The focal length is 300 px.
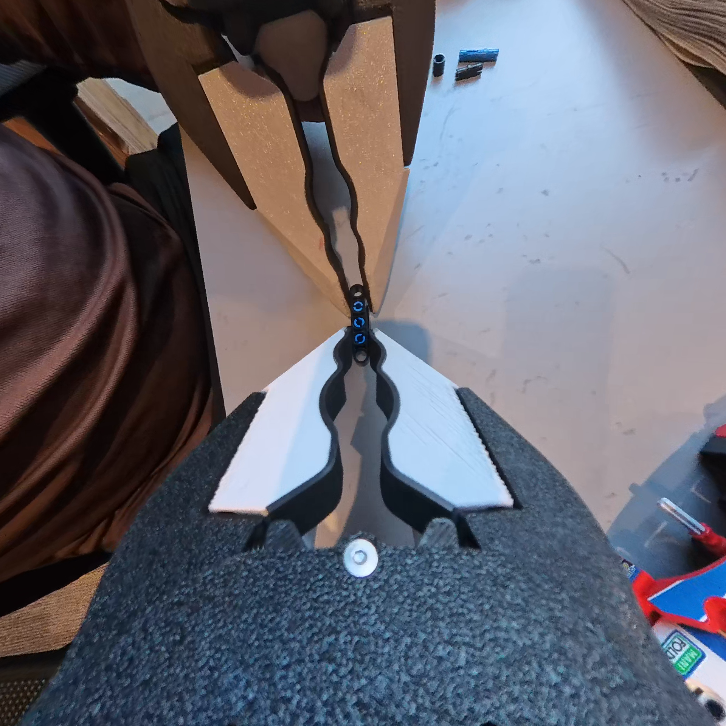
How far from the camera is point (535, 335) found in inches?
6.31

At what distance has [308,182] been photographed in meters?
0.12

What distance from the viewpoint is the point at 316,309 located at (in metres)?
0.18

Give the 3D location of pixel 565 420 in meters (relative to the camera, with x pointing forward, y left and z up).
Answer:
(0.150, -0.100, -0.028)

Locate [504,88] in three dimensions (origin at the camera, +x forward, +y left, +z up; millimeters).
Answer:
(190, -88, 171)

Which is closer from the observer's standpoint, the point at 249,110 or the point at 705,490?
the point at 249,110

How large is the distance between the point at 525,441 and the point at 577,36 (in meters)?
0.27

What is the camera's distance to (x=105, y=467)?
0.726 ft

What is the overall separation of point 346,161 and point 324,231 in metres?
0.03

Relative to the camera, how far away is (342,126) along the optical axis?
4.26 inches

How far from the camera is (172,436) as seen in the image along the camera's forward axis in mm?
263

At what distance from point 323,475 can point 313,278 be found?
0.10 meters

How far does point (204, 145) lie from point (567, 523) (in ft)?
0.51

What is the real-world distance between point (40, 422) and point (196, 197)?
6.68 inches

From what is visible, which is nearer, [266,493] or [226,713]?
[226,713]

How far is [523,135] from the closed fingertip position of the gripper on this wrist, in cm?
15.8

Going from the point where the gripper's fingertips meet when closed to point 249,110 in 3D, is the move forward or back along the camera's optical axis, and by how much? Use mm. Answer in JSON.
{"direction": "back", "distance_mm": 48}

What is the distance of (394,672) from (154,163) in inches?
18.13

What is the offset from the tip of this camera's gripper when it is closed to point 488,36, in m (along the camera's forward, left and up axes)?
(0.046, -0.082, 0.199)

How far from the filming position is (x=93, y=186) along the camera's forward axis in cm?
24.5

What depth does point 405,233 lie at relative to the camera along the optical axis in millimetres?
182

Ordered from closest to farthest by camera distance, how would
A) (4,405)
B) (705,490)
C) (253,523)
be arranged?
(253,523) → (705,490) → (4,405)

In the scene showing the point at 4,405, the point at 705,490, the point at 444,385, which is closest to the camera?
the point at 444,385

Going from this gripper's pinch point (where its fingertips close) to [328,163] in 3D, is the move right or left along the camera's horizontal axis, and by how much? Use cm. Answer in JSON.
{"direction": "left", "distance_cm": 2.2}

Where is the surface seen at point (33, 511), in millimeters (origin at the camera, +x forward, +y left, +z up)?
(194, 209, -94)

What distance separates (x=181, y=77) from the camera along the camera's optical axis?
0.325 feet
